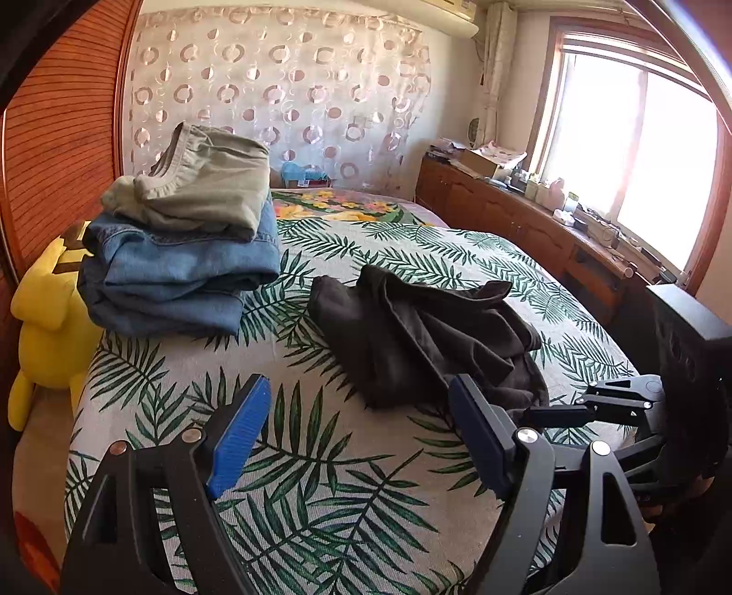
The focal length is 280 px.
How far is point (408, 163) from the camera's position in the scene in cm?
209.6

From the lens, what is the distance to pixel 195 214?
7.60 inches

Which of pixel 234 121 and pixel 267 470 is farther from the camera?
pixel 234 121

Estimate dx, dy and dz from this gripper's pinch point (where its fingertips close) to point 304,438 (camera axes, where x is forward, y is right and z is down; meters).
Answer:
(0.037, -0.035, 0.050)

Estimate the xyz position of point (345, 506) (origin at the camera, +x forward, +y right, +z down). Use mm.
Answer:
(136, -8, 116)

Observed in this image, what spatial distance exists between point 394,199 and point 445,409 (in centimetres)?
152.8

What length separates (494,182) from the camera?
1619 millimetres

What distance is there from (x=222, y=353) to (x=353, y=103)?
2.10 meters

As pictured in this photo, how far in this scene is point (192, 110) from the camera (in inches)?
51.47

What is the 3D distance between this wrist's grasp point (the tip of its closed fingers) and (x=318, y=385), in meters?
0.08

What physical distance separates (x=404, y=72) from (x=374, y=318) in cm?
226.9

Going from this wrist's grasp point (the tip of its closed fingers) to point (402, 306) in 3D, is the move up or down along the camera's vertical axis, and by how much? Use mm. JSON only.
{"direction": "up", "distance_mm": 35}

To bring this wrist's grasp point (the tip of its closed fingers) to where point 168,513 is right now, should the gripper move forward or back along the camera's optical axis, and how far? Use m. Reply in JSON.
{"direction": "back", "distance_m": 0.027}

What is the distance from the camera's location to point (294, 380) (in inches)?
7.97

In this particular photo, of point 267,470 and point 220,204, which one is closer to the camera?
point 267,470

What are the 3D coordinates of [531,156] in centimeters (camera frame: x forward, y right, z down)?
(157.4, 126.4, -111.1)

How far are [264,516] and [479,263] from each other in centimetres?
43.8

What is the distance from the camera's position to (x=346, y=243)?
0.39 metres

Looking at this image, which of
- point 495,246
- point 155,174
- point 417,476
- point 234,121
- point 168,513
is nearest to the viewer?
point 168,513

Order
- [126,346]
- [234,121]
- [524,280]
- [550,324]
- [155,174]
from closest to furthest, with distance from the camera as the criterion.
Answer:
[126,346] → [155,174] → [550,324] → [524,280] → [234,121]

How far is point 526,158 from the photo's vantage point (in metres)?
1.62

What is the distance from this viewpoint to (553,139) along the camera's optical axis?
57.06 inches

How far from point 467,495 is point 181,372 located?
22.4 centimetres

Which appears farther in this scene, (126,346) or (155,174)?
(155,174)

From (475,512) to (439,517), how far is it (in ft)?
0.09

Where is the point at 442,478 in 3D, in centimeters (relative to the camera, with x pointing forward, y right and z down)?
(15.8, 5.5, 11.3)

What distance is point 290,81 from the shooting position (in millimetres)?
1430
